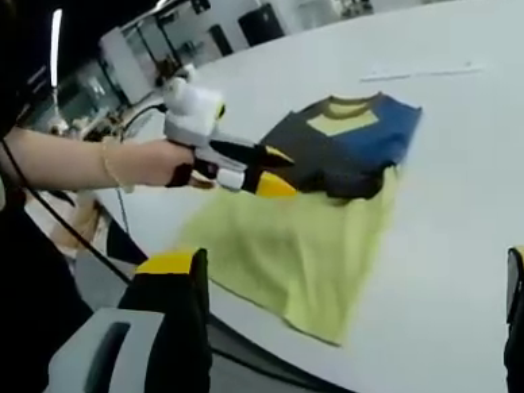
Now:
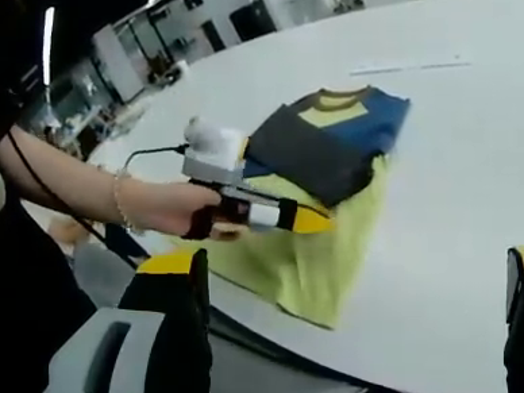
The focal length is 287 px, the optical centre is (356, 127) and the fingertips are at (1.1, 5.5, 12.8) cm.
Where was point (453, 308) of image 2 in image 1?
[461, 322]
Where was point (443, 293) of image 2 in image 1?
[452, 307]
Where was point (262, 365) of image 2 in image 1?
[270, 385]
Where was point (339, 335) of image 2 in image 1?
[347, 352]
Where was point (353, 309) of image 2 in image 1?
[360, 324]
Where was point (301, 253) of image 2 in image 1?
[309, 264]
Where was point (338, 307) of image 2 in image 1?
[346, 323]
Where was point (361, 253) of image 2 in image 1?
[369, 265]
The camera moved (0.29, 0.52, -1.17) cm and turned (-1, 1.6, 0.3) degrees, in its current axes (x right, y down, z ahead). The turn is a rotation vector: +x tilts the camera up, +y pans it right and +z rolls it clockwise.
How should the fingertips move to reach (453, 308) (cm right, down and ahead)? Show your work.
In image 1: (461, 322)
Lens distortion: too large to triangulate
Depth ≈ 22.2 cm
Right of the camera ≈ 9.2 cm
Down from the camera ≈ 17.3 cm
Offset = (right, down, depth) - fingertips = (9.2, 17.3, 22.2) - (1.1, 5.5, 12.8) = (8.1, 11.8, 9.4) cm
Between the fingers? no
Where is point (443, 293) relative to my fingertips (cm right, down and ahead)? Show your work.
In image 1: (452, 307)
Lens distortion: too large to triangulate
Depth ≈ 23.8 cm
Right of the camera ≈ 8.6 cm
Down from the camera ≈ 16.3 cm
Offset = (right, down, depth) - fingertips = (8.6, 16.3, 23.8) - (1.1, 5.5, 12.8) = (7.5, 10.8, 11.0) cm
Between the fingers? no
